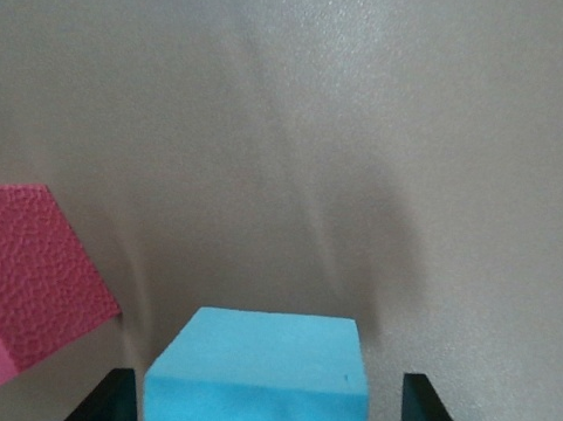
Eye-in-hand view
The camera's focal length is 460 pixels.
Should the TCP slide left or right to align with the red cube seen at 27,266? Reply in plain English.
Left.
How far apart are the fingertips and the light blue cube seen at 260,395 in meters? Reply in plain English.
roughly 0.046 m
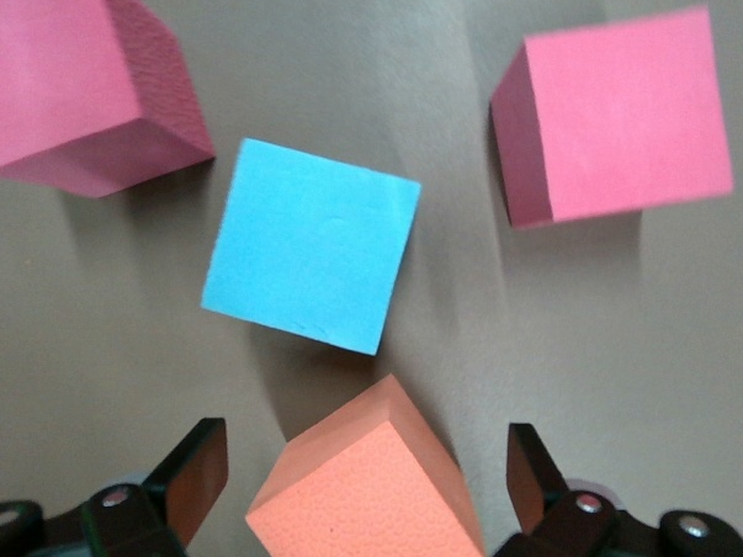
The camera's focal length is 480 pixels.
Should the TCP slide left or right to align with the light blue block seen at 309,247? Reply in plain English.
Left.
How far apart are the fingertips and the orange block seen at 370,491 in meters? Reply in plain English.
roughly 0.014 m
